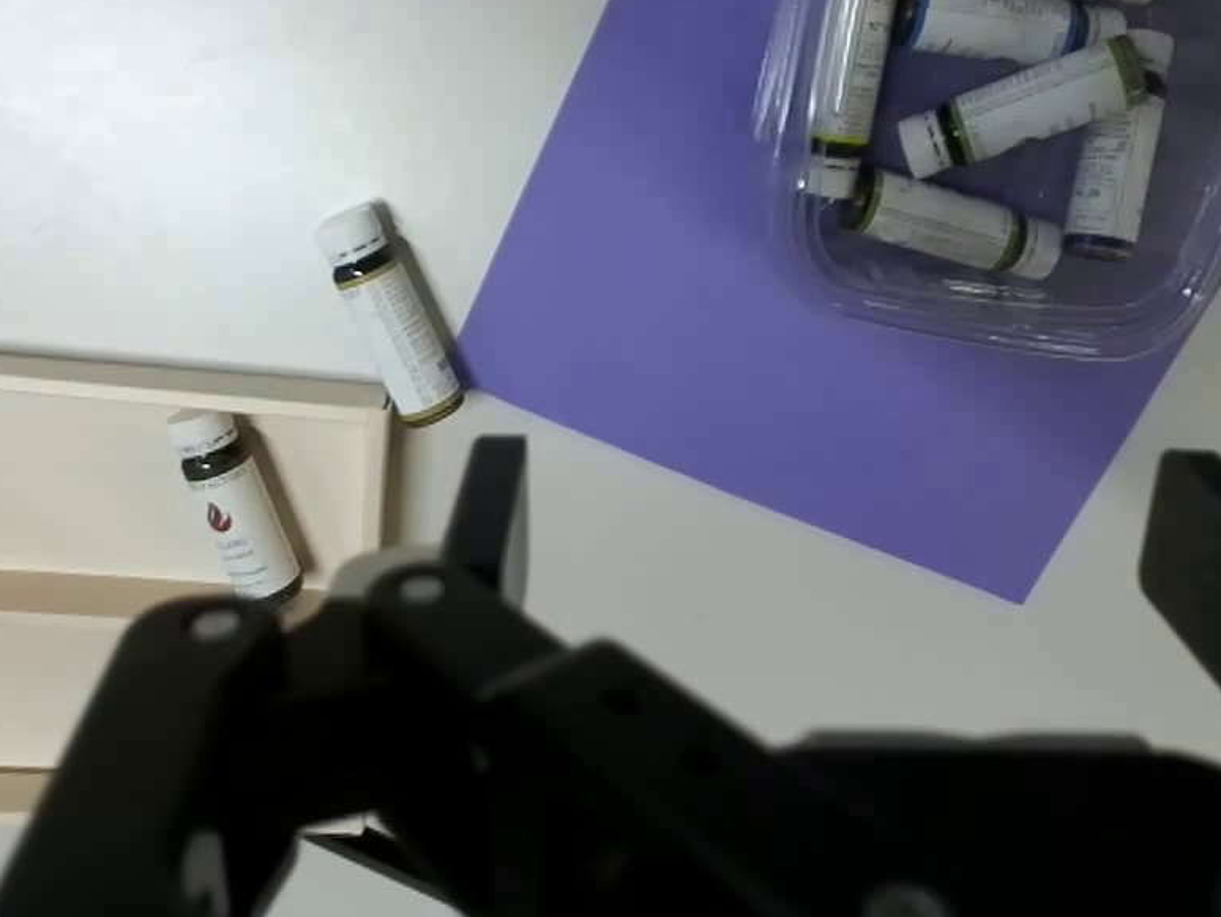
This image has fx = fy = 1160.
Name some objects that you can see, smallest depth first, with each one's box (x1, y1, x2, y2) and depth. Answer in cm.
1. small white-capped bottle: [898, 36, 1147, 178]; 37.8 cm
2. small white-capped bottle: [1065, 30, 1174, 260]; 39.6 cm
3. small white-capped bottle: [317, 204, 464, 426]; 39.7 cm
4. small white-capped bottle: [841, 167, 1062, 279]; 40.2 cm
5. small white-capped bottle: [167, 409, 303, 604]; 41.1 cm

